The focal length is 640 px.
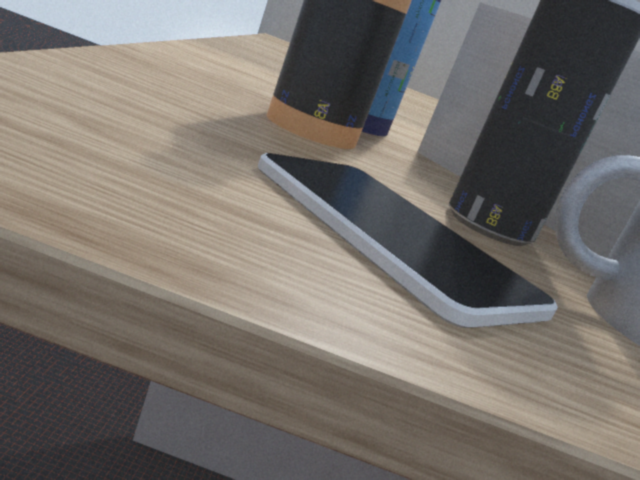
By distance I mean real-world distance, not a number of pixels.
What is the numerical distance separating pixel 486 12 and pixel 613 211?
17.7 cm

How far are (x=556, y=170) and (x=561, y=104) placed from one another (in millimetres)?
35

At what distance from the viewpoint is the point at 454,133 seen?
1.595 feet

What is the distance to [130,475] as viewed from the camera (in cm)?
122.0

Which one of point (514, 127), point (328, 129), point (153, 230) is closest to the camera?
point (153, 230)

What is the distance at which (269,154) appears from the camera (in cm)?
31.3

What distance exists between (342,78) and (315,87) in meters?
0.018

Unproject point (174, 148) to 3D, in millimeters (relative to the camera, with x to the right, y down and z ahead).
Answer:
(-68, -43, 297)

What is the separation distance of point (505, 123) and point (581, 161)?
10.7cm

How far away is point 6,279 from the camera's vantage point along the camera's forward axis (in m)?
0.179

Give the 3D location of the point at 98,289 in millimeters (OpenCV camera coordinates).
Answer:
(-61, 14, 177)

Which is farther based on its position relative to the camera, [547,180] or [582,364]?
[547,180]

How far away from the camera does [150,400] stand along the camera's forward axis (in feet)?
4.158

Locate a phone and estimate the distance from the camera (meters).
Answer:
[410, 245], 0.260 meters

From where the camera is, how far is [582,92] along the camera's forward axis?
315mm

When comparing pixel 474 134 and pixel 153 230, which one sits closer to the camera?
pixel 153 230

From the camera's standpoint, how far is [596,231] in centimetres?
40.2

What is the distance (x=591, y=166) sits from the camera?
27.6 centimetres
